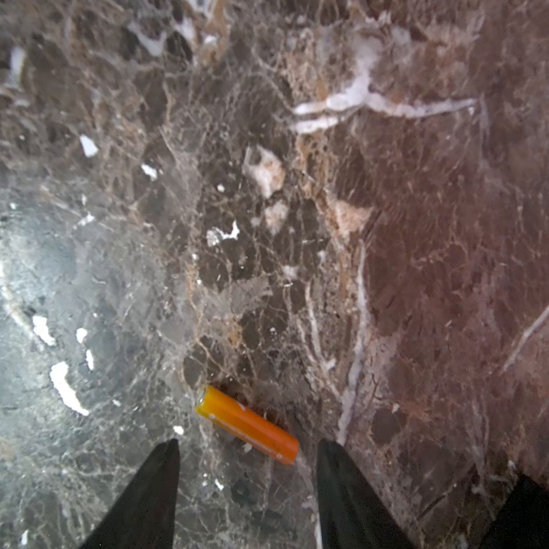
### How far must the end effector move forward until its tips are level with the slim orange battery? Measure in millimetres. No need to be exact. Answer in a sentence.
I'd say 20 mm.

